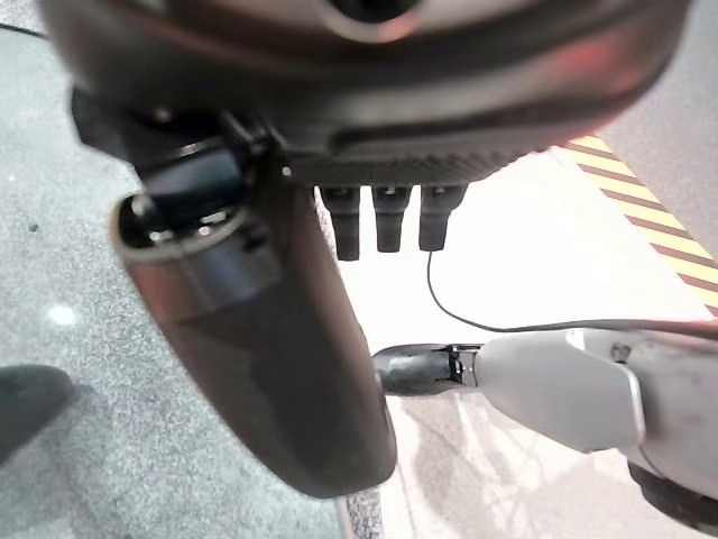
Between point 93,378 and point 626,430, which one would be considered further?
point 93,378

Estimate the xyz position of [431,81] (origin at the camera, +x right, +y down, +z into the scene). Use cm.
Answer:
(1.4, -3.7, 6.3)

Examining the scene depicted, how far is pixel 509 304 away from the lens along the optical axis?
57.7 cm

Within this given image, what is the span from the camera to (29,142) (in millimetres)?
594

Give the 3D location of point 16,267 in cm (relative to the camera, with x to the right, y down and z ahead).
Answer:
(-51.8, -2.0, 51.5)

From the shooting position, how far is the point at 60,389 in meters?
0.45

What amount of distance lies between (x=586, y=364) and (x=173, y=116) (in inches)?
9.36

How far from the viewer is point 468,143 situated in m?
0.07

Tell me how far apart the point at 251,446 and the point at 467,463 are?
472mm

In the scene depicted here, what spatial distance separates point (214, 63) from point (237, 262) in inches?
1.46

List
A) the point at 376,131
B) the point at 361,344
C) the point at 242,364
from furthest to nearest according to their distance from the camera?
1. the point at 361,344
2. the point at 242,364
3. the point at 376,131

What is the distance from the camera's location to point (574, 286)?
595mm

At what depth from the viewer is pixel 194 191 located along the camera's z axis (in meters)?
0.08

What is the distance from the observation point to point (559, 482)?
48.5 cm

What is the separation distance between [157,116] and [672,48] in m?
0.11

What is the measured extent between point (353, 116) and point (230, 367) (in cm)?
7.2

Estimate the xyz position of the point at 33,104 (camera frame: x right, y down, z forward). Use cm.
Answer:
(-59.9, -32.6, 62.1)

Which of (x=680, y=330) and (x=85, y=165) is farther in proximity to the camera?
(x=85, y=165)

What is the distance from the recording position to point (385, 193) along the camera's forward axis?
0.480ft

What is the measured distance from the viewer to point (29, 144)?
0.59 meters

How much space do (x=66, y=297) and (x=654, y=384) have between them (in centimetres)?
67.2

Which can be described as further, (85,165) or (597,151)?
(597,151)

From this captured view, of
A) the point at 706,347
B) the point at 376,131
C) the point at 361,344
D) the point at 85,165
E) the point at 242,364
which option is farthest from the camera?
the point at 85,165
